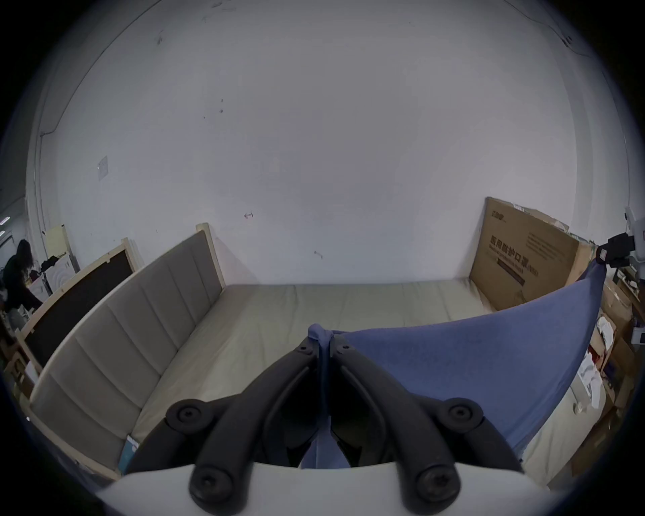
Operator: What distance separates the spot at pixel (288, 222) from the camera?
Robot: 35.0 inches
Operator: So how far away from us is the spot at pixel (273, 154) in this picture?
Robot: 29.5 inches
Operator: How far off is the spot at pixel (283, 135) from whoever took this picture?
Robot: 27.9 inches
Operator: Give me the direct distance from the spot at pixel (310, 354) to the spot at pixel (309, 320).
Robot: 28.0 inches
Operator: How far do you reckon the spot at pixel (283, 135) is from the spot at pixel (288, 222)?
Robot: 16.0 inches
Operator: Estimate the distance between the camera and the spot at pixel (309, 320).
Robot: 30.2 inches
